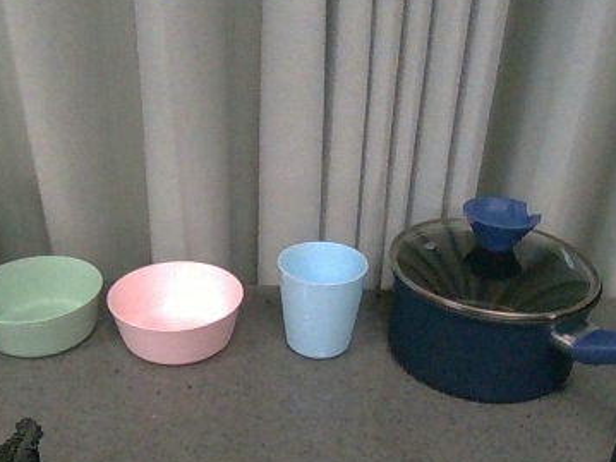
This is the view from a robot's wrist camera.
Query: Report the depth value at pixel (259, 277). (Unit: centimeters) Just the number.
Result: 68.9
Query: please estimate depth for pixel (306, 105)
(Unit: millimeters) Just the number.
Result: 585
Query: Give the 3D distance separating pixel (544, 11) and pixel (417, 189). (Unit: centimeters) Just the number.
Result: 17.7
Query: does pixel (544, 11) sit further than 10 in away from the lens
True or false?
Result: True.
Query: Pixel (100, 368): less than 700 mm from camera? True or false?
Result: True.
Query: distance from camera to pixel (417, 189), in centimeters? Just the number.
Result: 63.9
